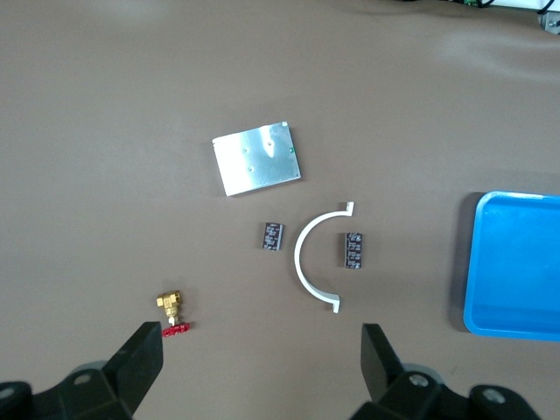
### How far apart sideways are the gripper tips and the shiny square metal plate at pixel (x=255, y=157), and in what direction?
3.6 centimetres to the left, more or less.

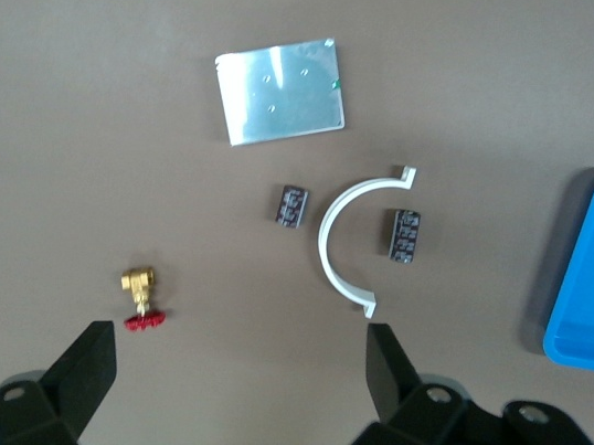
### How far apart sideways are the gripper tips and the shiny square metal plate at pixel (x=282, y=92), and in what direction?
2.6 centimetres to the right, more or less.

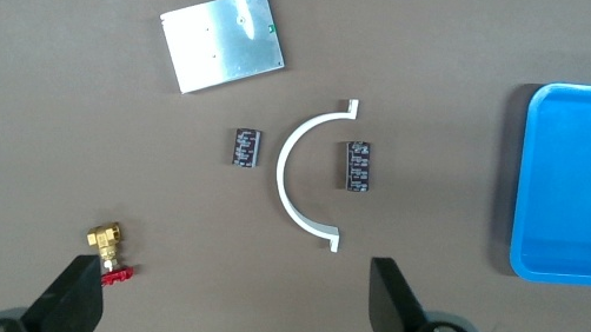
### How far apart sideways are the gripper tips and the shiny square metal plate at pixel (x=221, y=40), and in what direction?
4.1 centimetres to the left, more or less.

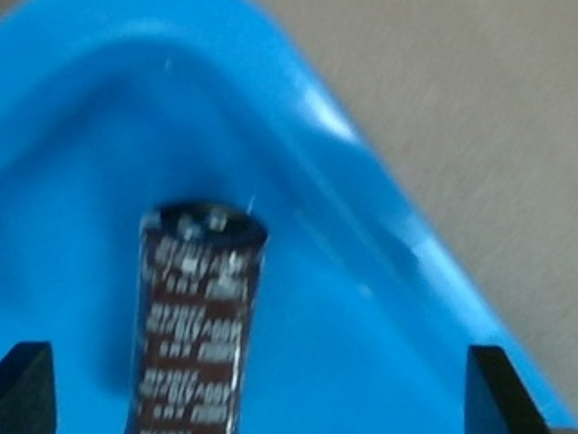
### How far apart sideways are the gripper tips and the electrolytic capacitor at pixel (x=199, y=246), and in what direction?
1.2 centimetres to the left, more or less.

